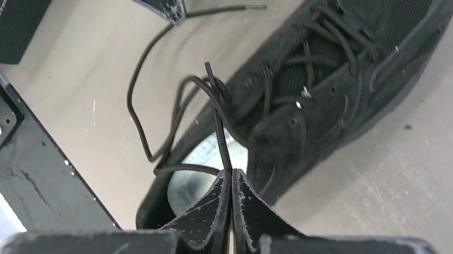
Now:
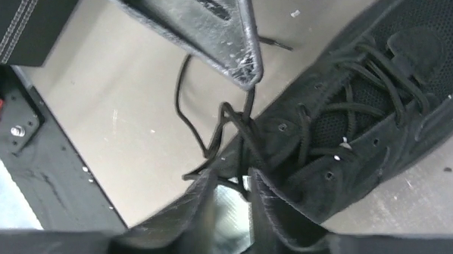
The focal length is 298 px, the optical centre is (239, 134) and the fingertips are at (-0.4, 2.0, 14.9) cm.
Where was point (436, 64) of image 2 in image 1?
[381, 18]
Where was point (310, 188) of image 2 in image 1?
[276, 135]
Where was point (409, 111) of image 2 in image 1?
[361, 61]
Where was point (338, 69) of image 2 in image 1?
[295, 28]
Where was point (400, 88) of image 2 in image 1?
[351, 41]
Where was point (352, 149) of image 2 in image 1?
[312, 97]
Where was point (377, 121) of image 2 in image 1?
[333, 71]
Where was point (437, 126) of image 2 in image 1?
[389, 78]
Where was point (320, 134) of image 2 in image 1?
[283, 86]
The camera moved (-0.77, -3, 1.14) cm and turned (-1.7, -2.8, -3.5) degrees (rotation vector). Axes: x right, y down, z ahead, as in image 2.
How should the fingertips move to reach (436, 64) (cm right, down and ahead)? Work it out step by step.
In image 1: (381, 18)
Lens distortion: small
Corrected for the turn = (381, 18) rotated by (1.7, 2.8, 3.5) degrees = (409, 14)
Parallax in y = 14 − 64 = -50 px
Pixels from centre = 14 − 134 = -120 px
Depth = (focal length × move down − pixels from centre × move ahead) / parallax = (298 × (-3) − (-120) × 1.14) / (-50) = (-894 − (-136.8)) / (-50) = -757.2 / (-50) = 15.1 cm
Right of the camera ≈ 10.2 cm
Down from the camera ≈ -3.6 cm
Offset = (right, down, depth) − fingertips = (10.2, -3.6, 15.1) − (-0.4, 2.0, 14.9) = (10.6, -5.6, 0.2) cm
Between the fingers? no
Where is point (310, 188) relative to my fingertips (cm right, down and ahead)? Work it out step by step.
In image 1: (276, 135)
Lens distortion: small
Corrected for the turn = (276, 135) rotated by (1.7, 2.8, 3.5) degrees = (291, 129)
Parallax in y = 129 − 188 = -59 px
Pixels from centre = 129 − 134 = -5 px
Depth = (focal length × move down − pixels from centre × move ahead) / parallax = (298 × (-3) − (-5) × 1.14) / (-59) = (-894 − (-5.7)) / (-59) = -888.3 / (-59) = 15.1 cm
Right of the camera = (x − centre x) × depth / focal length = (310 − 239) × 15.1 / 298 = 3.6 cm
Down from the camera = (y − centre y) × depth / focal length = (188 − 134) × 15.1 / 298 = 2.7 cm
Offset = (right, down, depth) − fingertips = (3.6, 2.7, 15.1) − (-0.4, 2.0, 14.9) = (4.0, 0.7, 0.2) cm
Between the fingers? maybe
